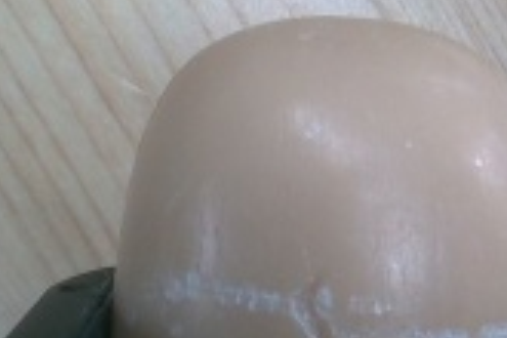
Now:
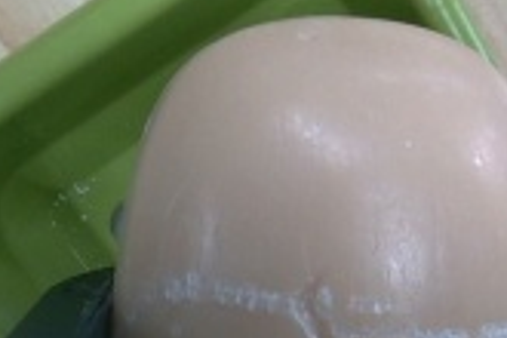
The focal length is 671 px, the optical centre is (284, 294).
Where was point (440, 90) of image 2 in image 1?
moved
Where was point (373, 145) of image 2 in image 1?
moved
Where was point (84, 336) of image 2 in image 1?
on the gripper
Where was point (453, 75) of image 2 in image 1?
moved
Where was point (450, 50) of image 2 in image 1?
moved
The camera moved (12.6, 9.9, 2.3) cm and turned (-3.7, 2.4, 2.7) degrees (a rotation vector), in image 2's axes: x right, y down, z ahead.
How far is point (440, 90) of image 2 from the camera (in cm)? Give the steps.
In image 1: it moved, so can't triangulate
Depth ≈ 7.8 cm
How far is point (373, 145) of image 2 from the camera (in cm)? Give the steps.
In image 1: it moved, so can't triangulate
Depth ≈ 7.4 cm
